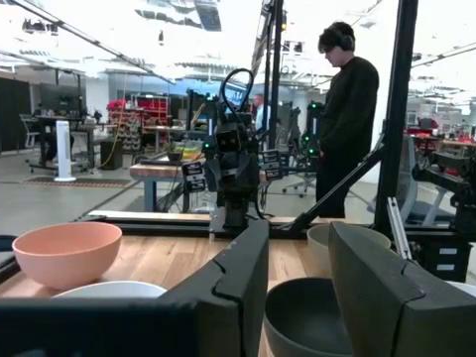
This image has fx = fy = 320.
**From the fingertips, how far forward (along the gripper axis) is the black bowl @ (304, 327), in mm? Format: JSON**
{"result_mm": 230}

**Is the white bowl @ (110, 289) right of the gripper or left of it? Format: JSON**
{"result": "left"}

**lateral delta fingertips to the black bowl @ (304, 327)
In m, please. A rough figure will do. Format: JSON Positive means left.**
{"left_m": -0.03}

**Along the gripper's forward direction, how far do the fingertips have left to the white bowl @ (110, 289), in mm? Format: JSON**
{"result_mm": 218}

